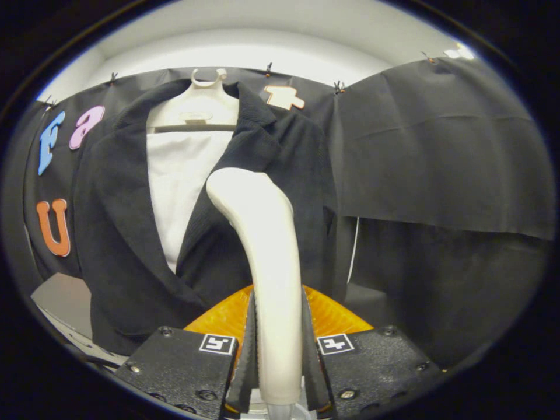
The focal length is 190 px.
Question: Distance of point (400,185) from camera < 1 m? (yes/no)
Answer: Yes.

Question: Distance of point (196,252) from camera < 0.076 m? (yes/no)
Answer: No.

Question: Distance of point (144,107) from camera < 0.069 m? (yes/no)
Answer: No.

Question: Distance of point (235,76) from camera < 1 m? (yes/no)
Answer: Yes.

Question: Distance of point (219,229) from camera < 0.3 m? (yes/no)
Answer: Yes.

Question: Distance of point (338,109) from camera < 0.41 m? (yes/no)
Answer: No.

